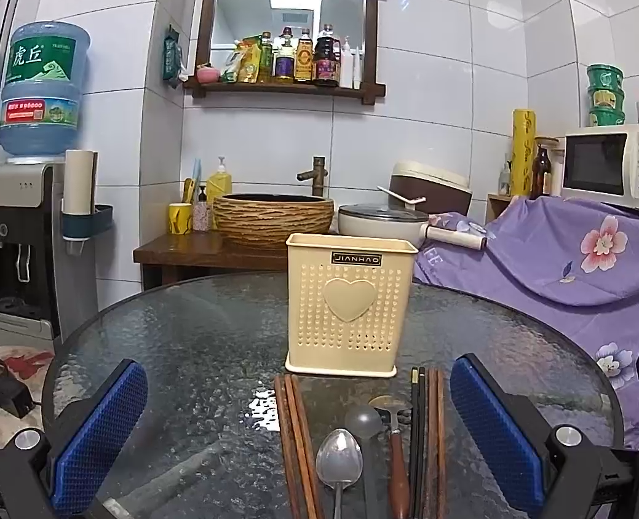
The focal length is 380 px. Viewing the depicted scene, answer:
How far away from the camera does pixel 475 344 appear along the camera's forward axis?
0.533 meters

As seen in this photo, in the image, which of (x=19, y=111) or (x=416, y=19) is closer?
(x=19, y=111)

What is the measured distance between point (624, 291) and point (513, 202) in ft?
2.151

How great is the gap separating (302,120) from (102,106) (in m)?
0.748

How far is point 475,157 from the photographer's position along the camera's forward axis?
1466mm

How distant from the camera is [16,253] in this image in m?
0.771

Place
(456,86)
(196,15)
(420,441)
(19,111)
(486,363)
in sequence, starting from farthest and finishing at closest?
(456,86) → (196,15) → (19,111) → (486,363) → (420,441)

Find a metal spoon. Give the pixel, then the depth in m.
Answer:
(338, 489), 0.253 m

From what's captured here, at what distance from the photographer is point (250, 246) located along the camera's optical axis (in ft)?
3.586

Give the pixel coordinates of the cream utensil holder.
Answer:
(349, 305)

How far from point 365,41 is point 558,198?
935 millimetres

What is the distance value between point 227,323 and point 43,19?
1266 mm

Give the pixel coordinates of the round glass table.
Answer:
[154, 329]

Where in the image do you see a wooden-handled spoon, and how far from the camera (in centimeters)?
[396, 459], 27.4 centimeters

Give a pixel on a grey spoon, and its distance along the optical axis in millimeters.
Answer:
[366,465], 284 millimeters

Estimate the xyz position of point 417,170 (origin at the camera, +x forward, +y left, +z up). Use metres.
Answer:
(1.252, -0.340, 0.305)

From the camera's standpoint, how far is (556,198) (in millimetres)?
1097

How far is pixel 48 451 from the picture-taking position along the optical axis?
6.2cm

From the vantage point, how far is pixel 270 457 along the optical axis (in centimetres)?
28.9

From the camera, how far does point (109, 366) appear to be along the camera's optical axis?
39.2cm

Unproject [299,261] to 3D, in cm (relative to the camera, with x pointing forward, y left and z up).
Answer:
(40.1, 2.1, -0.2)

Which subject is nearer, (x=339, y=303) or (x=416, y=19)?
(x=339, y=303)
